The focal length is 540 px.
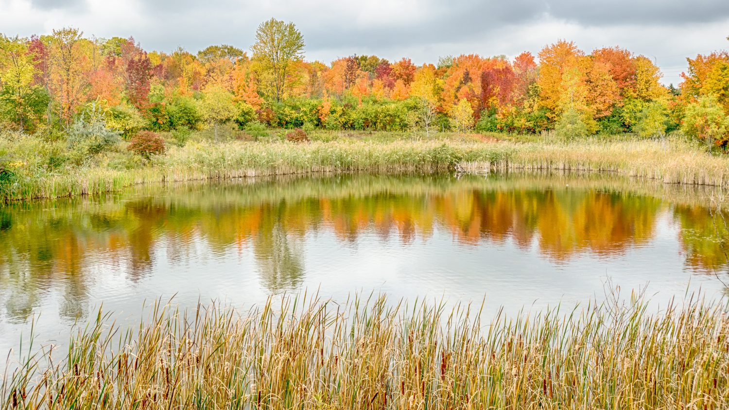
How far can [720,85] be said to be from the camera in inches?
965

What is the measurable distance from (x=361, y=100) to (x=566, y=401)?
1813 inches

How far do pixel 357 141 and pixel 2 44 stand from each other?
2190 cm

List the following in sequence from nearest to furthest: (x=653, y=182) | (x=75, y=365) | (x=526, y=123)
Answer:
(x=75, y=365), (x=653, y=182), (x=526, y=123)

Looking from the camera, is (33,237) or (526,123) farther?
(526,123)

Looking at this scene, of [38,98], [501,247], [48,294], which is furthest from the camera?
[38,98]

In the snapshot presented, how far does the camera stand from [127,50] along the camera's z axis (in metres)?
48.9

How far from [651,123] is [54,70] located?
37.7m

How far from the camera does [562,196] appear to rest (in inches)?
690

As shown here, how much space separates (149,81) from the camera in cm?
4000

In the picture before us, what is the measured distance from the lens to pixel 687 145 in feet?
81.3

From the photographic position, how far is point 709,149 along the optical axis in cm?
2295

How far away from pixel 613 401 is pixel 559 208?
11781 mm

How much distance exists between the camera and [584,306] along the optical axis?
6738 millimetres

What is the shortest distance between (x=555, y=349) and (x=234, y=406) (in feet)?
8.21

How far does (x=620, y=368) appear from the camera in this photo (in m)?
3.91

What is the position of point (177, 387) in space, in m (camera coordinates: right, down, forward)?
(-1.28, 1.26, 3.69)

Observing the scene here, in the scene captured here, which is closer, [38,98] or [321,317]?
[321,317]

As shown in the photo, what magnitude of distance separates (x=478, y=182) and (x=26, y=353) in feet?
62.9

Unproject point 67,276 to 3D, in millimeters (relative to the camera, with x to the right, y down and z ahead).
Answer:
(-4457, 1080, 8062)

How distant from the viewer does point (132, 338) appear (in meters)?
5.52

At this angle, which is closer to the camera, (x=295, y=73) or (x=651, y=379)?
(x=651, y=379)

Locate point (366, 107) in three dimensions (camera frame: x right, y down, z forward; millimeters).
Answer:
(143, -8166, 45094)
